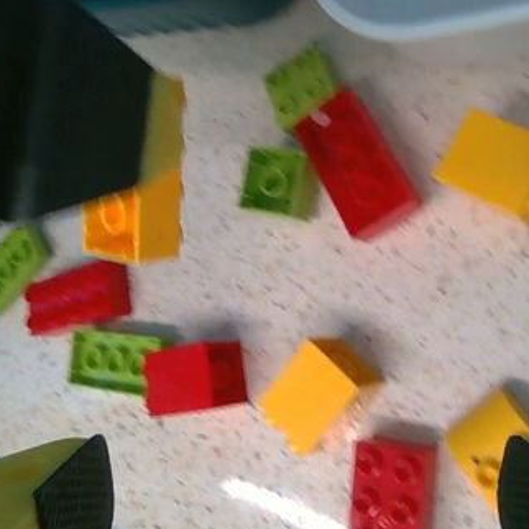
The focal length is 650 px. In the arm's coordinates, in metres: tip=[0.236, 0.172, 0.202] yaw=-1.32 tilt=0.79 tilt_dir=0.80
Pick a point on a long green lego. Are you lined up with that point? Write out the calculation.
Long green lego: at (107, 358)
Where the gripper would land, going straight down: (524, 393)
Offset right in the image ≈ -0.214 m
Offset up in the image ≈ 0.015 m
Image right, in the arm's axes = (cos(yaw), sin(yaw)) = (cos(-1.32), sin(-1.32)) = (0.248, -0.969)
Image up, in the arm's axes = (-sin(yaw), cos(yaw)) = (0.969, 0.248)
Move = offset right × image right + offset up × image up = -0.214 × (0.248, -0.969) + 0.015 × (0.969, 0.248) = (-0.039, 0.211) m
Target = tip + move = (0.236, 0.172) + (-0.039, 0.211) = (0.197, 0.383) m
Distance to move = √((-0.039)² + 0.211²) = 0.215 m
Lined up (within 0.02 m)? 0.215 ≥ 0.02, so no
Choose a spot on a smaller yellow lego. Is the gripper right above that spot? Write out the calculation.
Smaller yellow lego: at (498, 161)
Where the gripper would land, going straight down: (524, 393)
Offset right in the image ≈ 0.002 m
Offset up in the image ≈ 0.088 m
Image right, in the arm's axes = (cos(yaw), sin(yaw)) = (cos(-1.32), sin(-1.32)) = (0.248, -0.969)
Image up, in the arm's axes = (-sin(yaw), cos(yaw)) = (0.969, 0.248)
Move = offset right × image right + offset up × image up = 0.002 × (0.248, -0.969) + 0.088 × (0.969, 0.248) = (0.086, 0.020) m
Target = tip + move = (0.236, 0.172) + (0.086, 0.020) = (0.322, 0.192) m
Distance to move = √(0.086² + 0.020²) = 0.088 m
Lined up (within 0.02 m)? 0.088 ≥ 0.02, so no
